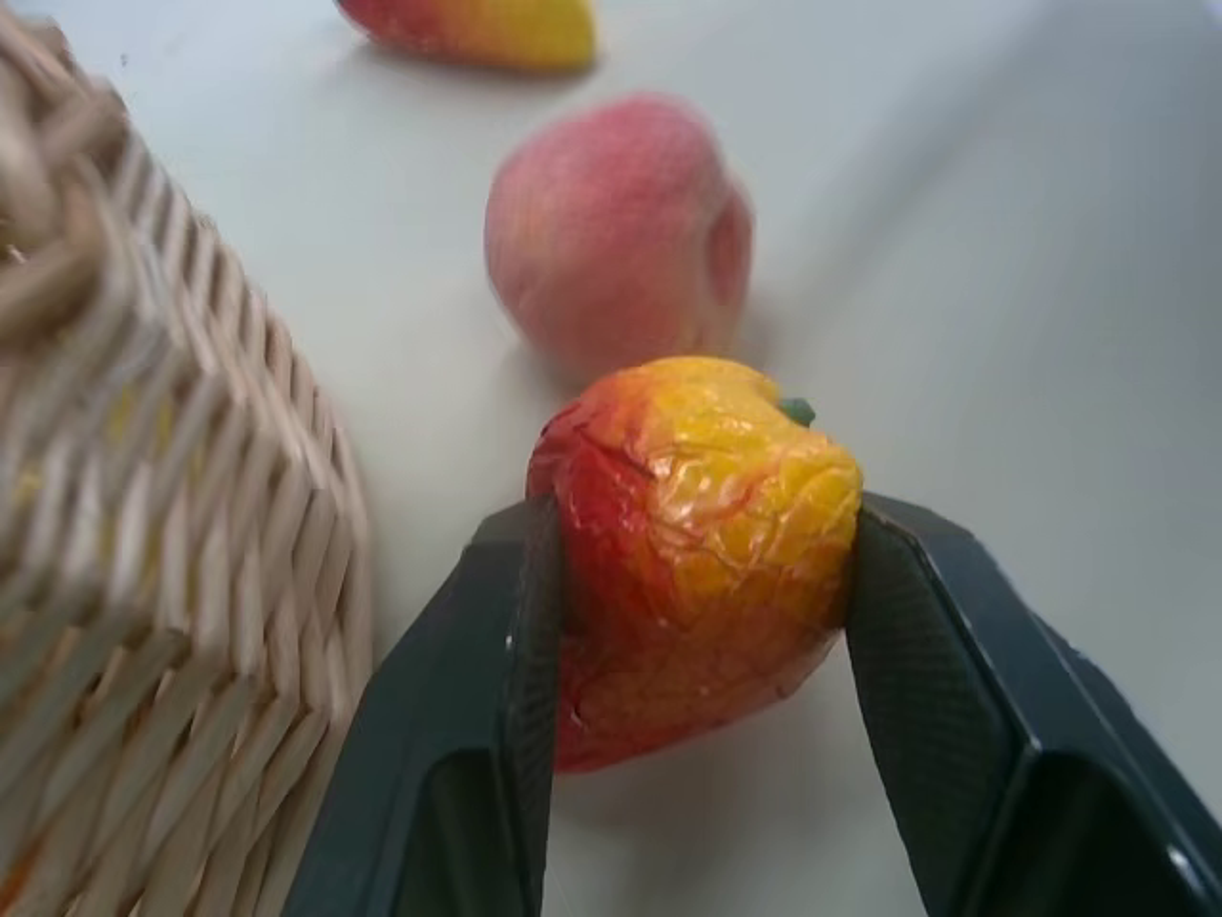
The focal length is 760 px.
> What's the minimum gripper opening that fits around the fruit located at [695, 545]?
Approx. 3.4 centimeters
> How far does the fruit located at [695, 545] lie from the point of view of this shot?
Approx. 8.4 centimeters
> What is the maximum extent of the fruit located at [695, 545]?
Approx. 4.9 centimeters
